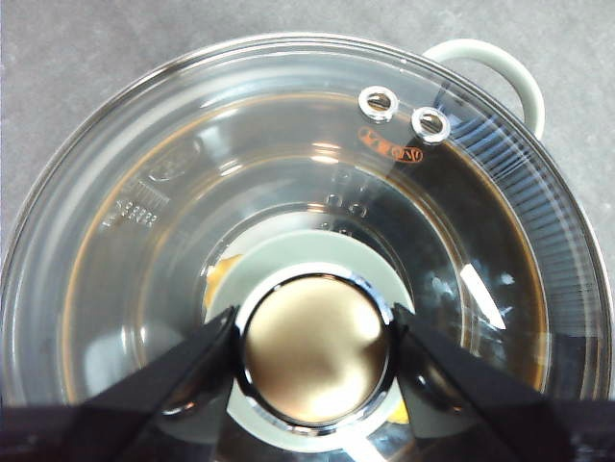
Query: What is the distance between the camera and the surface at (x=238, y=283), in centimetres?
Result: 15.4 cm
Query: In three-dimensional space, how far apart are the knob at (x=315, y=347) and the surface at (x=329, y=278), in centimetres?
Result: 2.0 cm
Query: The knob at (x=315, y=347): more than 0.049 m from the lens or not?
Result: yep
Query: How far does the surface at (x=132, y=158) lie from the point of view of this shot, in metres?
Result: 0.185 m
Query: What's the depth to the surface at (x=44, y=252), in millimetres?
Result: 173 mm
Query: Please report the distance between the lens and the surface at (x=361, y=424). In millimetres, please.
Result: 138 mm
